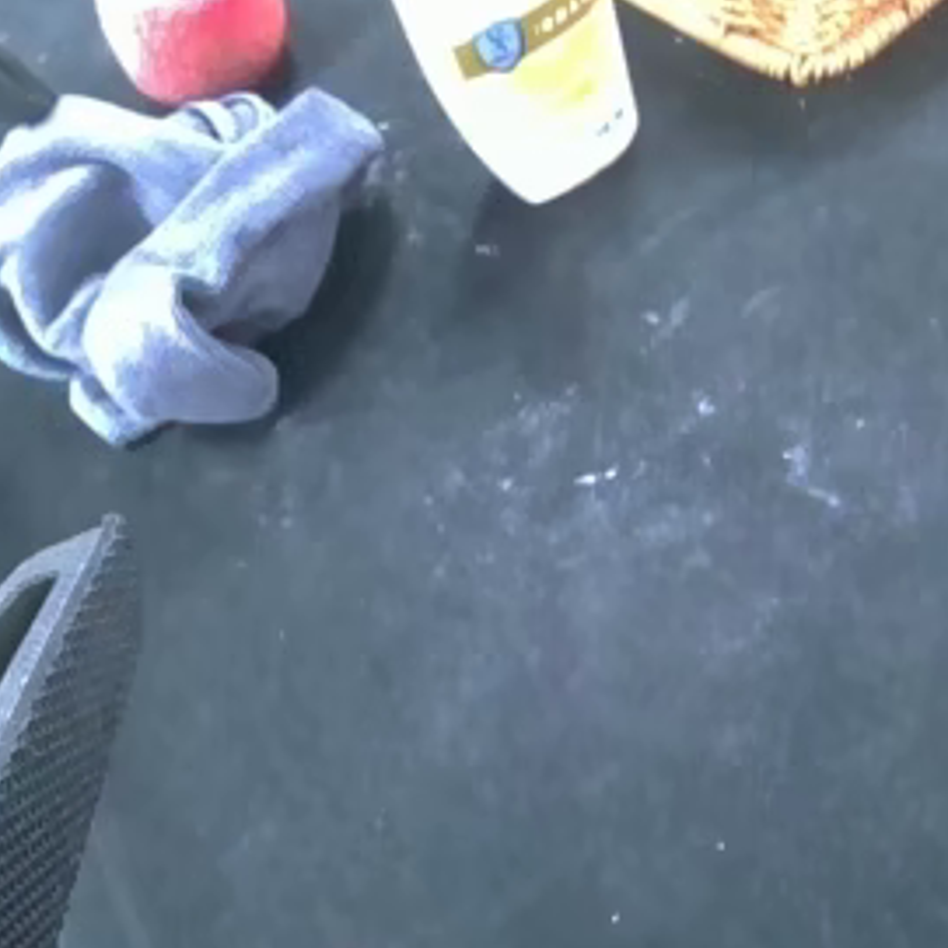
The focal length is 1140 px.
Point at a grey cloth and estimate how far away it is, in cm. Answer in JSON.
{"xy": [166, 267], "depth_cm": 33.3}
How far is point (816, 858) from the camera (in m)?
0.253
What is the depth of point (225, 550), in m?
0.349
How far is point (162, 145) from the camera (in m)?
0.353
